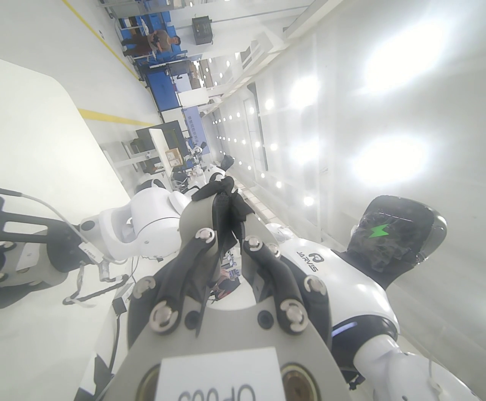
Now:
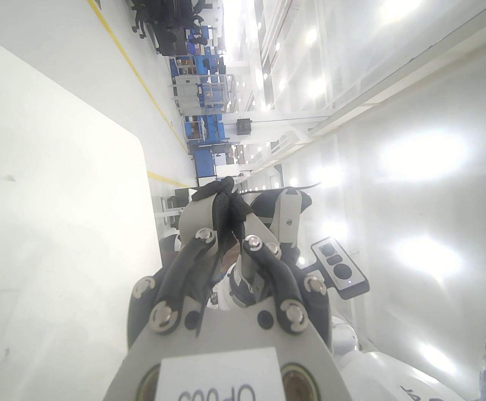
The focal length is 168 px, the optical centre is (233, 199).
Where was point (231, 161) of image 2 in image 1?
[197, 85]
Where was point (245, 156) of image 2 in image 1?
[212, 75]
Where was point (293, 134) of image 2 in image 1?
[265, 37]
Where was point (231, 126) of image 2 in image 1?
[186, 30]
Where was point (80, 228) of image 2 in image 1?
[33, 193]
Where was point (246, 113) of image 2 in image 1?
[204, 7]
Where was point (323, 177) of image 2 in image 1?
[299, 94]
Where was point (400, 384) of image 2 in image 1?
[297, 251]
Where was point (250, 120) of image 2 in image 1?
[209, 20]
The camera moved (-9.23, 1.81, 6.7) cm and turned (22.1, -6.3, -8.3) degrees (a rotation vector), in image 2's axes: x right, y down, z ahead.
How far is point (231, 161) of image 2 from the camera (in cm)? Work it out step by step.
In image 1: (197, 85)
Lens distortion: small
Without the rotation = (197, 85) rotated by (-22.1, 6.3, 8.3) degrees = (230, 162)
Shift in x = 230 − 231 = -1 px, too small to triangulate
Estimated depth ≈ 944.3 cm
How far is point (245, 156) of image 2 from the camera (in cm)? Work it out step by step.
In image 1: (212, 75)
Lens distortion: small
Without the rotation = (212, 75) rotated by (-22.1, 6.3, 8.3) degrees = (243, 156)
Shift in x = 243 − 245 = -2 px, too small to triangulate
Estimated depth ≈ 967.5 cm
